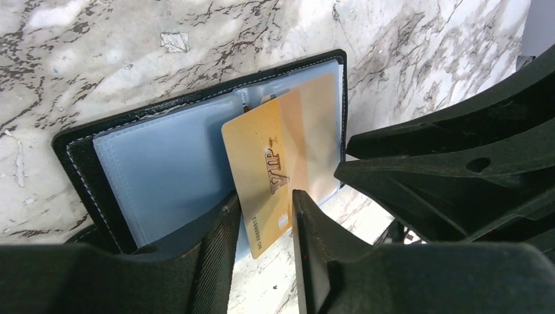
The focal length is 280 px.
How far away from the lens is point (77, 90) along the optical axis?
9.9 centimetres

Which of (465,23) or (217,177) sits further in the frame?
(465,23)

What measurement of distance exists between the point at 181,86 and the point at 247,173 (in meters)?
0.05

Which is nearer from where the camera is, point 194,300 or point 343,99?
point 194,300

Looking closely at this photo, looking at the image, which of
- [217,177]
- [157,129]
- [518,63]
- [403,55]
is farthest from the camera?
[518,63]

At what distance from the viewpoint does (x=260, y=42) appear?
14.0 cm

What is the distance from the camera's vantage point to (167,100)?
0.392 feet

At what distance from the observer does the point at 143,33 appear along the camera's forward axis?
0.11 meters

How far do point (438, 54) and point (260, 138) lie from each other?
0.23 m

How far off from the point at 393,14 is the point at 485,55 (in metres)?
0.24

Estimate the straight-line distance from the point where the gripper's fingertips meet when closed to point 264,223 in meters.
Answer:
0.02

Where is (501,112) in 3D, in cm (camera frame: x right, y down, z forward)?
(11.3, -2.5, 14.4)

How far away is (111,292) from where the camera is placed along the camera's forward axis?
42 mm

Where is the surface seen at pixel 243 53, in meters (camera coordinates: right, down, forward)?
(-0.018, -0.051, 0.136)

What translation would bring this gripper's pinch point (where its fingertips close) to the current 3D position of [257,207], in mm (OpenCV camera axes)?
(-5, 7, 4)

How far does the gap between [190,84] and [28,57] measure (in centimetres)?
5.4

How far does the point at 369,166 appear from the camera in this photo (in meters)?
0.17

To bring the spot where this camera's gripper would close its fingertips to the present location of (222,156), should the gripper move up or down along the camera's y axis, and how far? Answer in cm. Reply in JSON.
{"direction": "up", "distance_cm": 2.1}

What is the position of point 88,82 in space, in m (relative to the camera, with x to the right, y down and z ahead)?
(-0.068, -0.028, 0.100)

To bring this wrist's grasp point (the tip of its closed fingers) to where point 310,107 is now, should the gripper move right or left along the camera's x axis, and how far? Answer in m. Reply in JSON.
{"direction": "right", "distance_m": 0.025}

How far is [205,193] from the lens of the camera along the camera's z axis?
13.8 centimetres

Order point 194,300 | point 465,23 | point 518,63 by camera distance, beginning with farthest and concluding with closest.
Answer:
1. point 518,63
2. point 465,23
3. point 194,300

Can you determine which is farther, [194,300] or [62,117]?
[62,117]

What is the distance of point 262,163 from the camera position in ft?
0.48

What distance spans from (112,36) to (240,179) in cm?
7.7

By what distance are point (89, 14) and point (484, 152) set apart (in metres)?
0.17

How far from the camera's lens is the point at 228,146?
12.8cm
